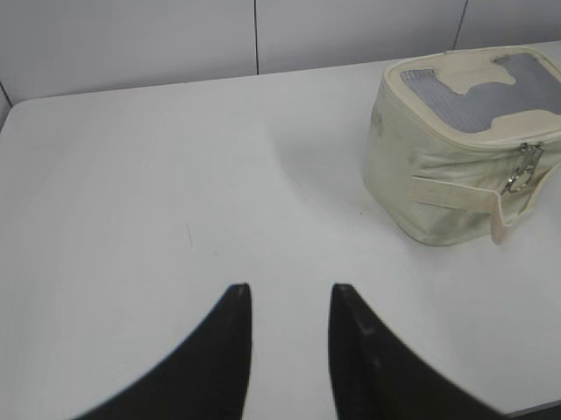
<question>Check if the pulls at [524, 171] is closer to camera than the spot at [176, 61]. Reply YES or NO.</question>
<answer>YES</answer>
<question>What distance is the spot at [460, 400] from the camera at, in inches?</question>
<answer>roughly 2.7 inches</answer>
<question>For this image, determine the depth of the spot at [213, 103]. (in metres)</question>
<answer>roughly 0.649 metres</answer>
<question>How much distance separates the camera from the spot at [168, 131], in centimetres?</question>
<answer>roughly 59.7 centimetres</answer>
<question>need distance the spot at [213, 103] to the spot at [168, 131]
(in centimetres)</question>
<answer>roughly 9.0 centimetres</answer>
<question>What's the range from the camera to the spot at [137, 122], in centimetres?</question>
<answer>roughly 61.1 centimetres</answer>
